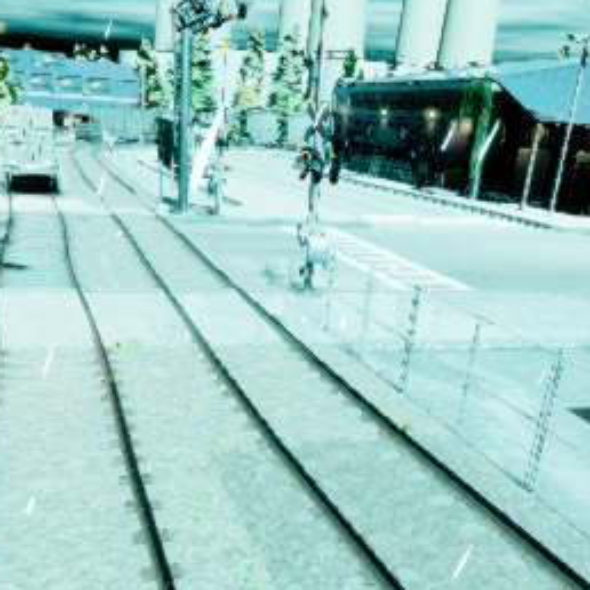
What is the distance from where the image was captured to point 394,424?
11.8 metres

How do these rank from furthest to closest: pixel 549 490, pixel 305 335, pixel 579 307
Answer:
pixel 579 307
pixel 305 335
pixel 549 490

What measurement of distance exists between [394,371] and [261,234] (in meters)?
19.4

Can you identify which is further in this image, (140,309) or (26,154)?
(26,154)

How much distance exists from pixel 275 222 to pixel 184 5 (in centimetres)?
1017

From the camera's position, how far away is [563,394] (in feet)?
53.2

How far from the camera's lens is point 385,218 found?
144 ft

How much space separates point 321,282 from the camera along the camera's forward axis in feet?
82.1

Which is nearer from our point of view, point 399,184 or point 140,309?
point 140,309

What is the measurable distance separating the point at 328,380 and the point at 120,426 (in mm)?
4623

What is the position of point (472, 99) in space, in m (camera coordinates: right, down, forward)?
(12.65, -13.34, 57.54)

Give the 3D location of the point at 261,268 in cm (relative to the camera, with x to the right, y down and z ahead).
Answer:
(-119, -74, 2658)

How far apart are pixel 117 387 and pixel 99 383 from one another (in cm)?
34

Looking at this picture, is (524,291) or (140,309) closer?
(140,309)

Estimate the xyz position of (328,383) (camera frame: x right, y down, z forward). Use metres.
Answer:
(0.64, 1.78, 14.29)

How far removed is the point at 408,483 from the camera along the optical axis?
10266 mm

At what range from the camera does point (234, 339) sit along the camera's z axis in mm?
16729

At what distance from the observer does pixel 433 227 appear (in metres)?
41.4

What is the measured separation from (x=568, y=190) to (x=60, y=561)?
57.5 m

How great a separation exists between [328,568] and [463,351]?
11.8 metres

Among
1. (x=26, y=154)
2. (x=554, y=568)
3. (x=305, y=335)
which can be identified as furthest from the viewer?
(x=26, y=154)

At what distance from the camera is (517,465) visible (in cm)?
1155

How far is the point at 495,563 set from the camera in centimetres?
833
